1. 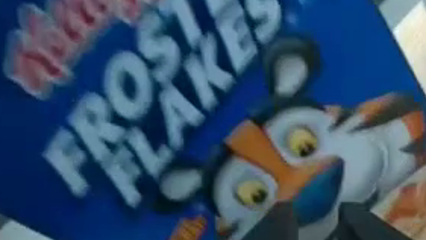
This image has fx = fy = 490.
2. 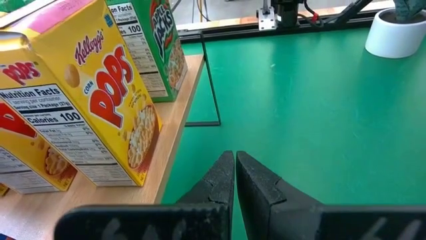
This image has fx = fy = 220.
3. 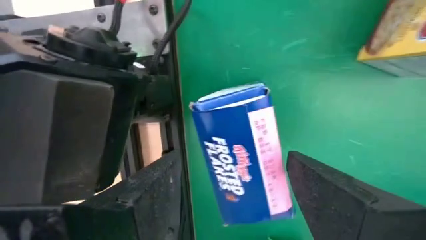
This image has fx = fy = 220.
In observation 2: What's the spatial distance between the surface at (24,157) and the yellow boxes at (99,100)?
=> 0.078 m
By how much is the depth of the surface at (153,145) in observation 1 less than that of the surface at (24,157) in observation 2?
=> 0.062 m
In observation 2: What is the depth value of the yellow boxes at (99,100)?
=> 0.127 m
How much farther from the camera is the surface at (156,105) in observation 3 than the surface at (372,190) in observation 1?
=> 0.066 m
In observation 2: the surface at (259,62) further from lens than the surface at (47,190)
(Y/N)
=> Y
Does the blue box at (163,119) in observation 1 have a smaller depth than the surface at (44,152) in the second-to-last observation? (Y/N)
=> Y
